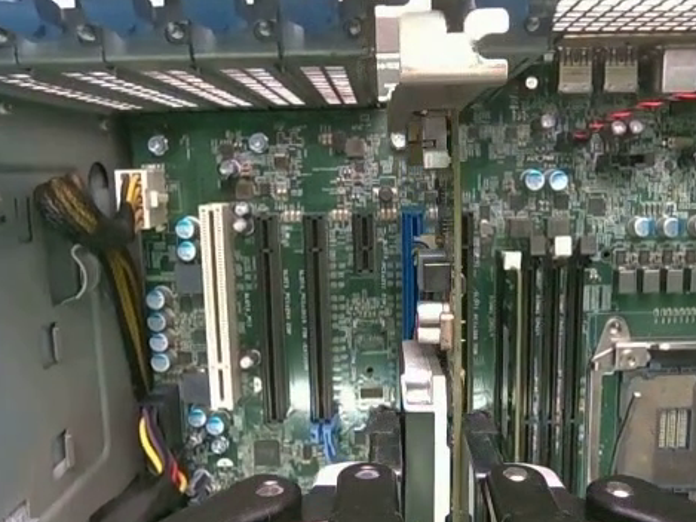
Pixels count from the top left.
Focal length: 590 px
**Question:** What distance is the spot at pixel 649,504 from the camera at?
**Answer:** about 9.2 cm

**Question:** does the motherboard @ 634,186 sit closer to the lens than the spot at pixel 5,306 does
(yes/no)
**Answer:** no

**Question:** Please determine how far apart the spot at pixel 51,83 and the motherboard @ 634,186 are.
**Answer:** about 21.6 cm

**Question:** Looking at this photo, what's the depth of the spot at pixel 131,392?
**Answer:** about 26.0 cm

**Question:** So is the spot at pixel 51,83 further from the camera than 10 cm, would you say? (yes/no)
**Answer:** yes

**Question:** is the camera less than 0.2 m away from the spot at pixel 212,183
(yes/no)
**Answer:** no

